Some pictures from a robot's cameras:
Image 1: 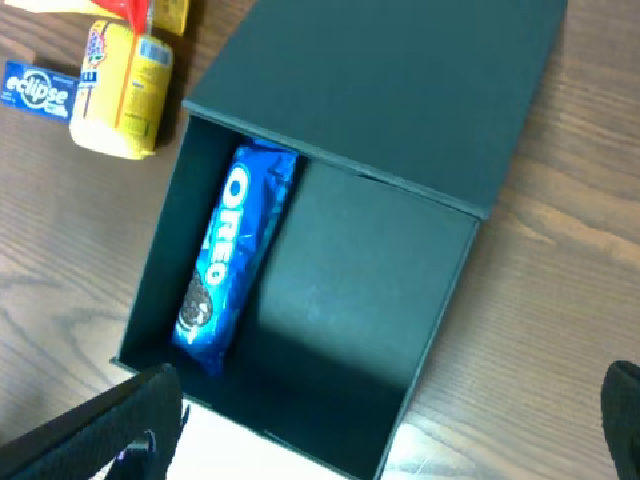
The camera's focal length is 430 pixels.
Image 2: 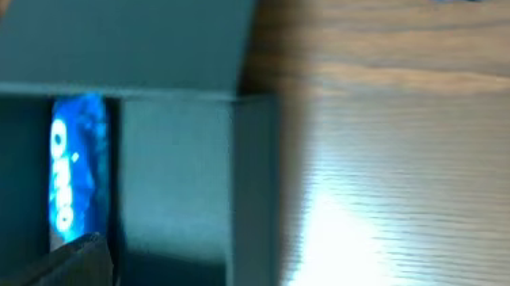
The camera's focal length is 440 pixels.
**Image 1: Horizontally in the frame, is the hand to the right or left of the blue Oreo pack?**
Right

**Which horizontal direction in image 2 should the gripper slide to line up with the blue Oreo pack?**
Left

